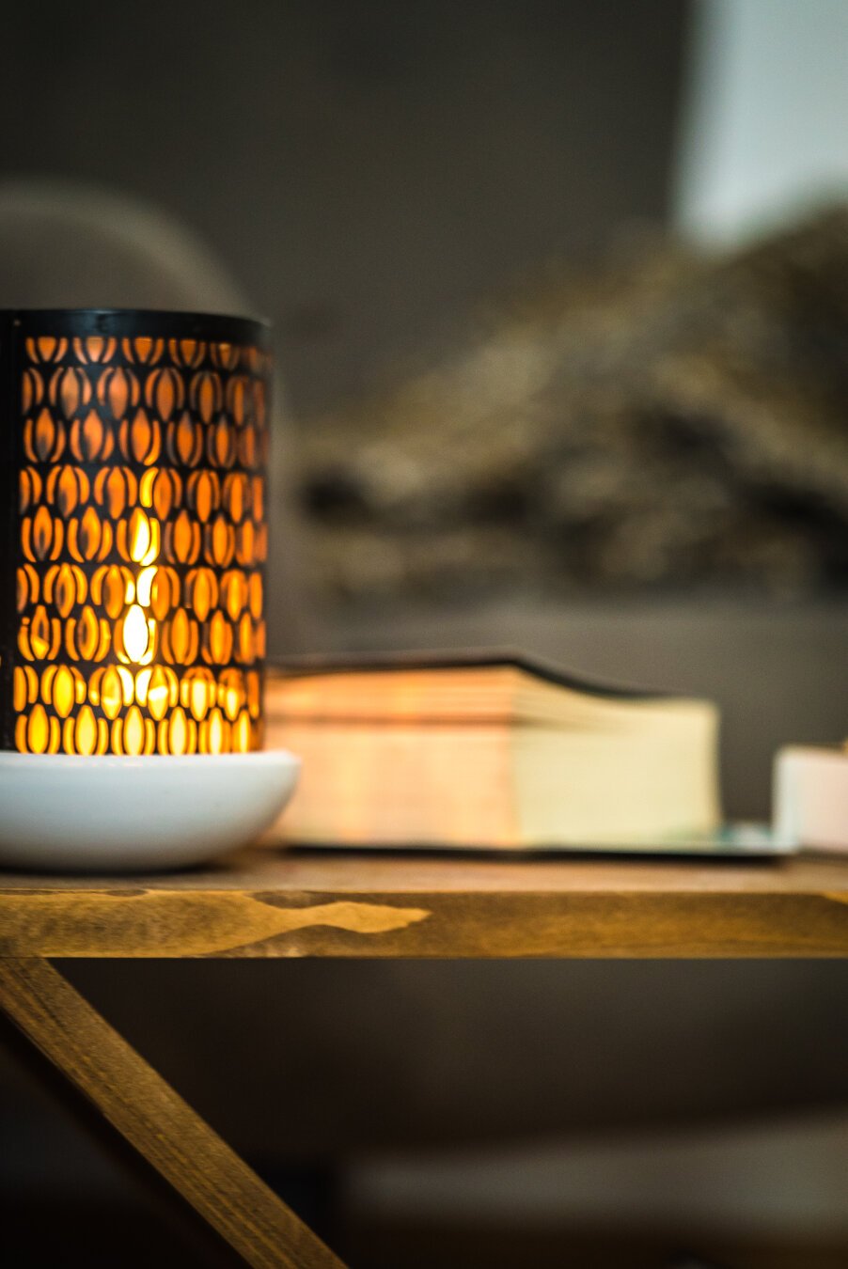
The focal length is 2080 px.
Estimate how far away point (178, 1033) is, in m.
0.839
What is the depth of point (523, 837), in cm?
68.1
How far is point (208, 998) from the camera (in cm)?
82.9
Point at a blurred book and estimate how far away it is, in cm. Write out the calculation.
Location: (490, 755)
Edge pixels: (269, 736), (714, 775)
Size in the image = sqrt((714 - 269)^2 + (775 - 736)^2) = 447 px
True size: about 15.0 cm
Distance = focal length * true size / size in the image = 2080 * 15.0 / 447 = 69.8 cm
